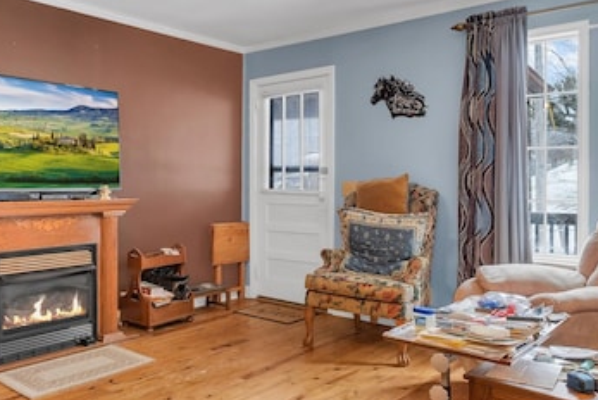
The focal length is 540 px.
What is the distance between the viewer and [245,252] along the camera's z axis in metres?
5.32

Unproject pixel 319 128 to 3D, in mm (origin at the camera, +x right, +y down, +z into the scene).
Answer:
(179, -663, 5011)

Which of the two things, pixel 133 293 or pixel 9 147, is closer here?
pixel 9 147

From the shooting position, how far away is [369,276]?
389 cm

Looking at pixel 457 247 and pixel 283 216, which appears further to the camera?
pixel 283 216

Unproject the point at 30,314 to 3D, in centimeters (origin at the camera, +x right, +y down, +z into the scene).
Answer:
(-177, 75, 347)

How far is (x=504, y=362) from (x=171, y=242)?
345 cm

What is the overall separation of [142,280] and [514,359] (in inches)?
128

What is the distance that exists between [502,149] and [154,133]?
2.74m

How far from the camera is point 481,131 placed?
3943 mm

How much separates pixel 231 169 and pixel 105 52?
1719mm

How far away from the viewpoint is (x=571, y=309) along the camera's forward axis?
8.73 ft

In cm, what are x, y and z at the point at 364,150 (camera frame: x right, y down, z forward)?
(55, -43, 470)

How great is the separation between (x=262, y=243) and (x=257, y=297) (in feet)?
1.73

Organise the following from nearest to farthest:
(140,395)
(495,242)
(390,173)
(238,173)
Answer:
(140,395) → (495,242) → (390,173) → (238,173)

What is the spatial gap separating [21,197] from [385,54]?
9.89 ft

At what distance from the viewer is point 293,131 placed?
5201 mm

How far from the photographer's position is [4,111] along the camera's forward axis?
3365 millimetres

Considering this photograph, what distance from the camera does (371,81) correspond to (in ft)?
15.2

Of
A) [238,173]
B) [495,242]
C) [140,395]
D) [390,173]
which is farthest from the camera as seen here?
[238,173]

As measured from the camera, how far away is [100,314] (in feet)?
12.6

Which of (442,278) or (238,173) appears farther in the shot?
(238,173)

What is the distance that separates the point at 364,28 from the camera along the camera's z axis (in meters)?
4.62
